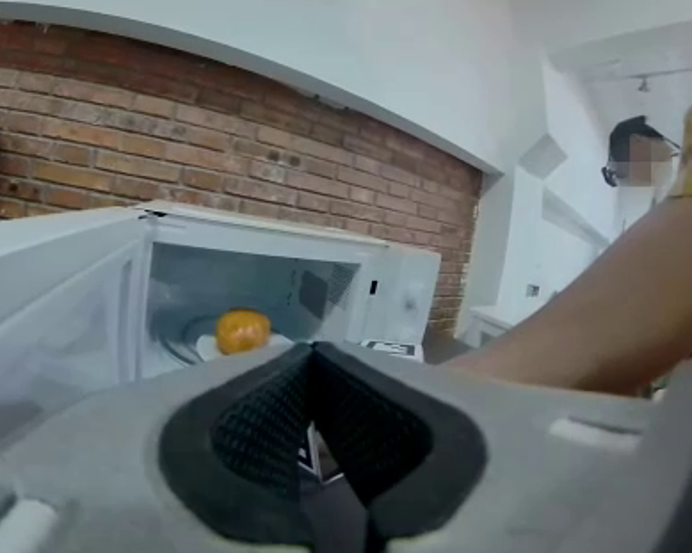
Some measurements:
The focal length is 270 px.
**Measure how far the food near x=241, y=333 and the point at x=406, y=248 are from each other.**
27.3 cm.

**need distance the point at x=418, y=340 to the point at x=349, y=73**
73.8 cm.

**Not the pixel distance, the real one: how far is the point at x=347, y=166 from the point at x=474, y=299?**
95.7 cm.

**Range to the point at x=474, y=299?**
135.8 cm.

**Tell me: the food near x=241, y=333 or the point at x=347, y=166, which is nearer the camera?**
The food near x=241, y=333.

